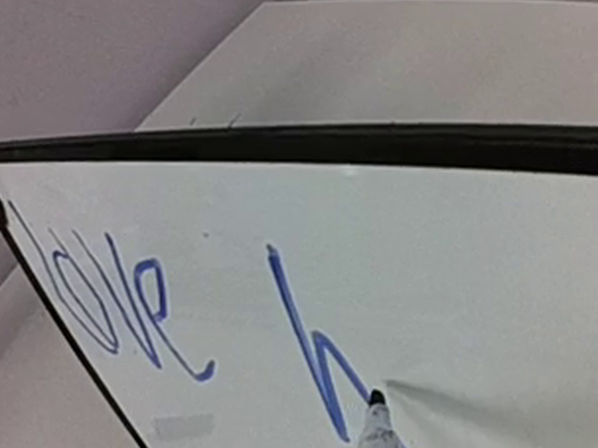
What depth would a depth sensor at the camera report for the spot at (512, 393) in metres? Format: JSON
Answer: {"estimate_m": 0.119}
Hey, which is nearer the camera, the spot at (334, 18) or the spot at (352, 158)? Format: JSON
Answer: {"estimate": "spot at (352, 158)"}
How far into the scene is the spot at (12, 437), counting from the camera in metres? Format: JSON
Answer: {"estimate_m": 0.477}
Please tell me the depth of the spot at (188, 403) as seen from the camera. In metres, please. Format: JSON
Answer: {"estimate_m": 0.219}
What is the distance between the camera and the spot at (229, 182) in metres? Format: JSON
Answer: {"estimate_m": 0.134}
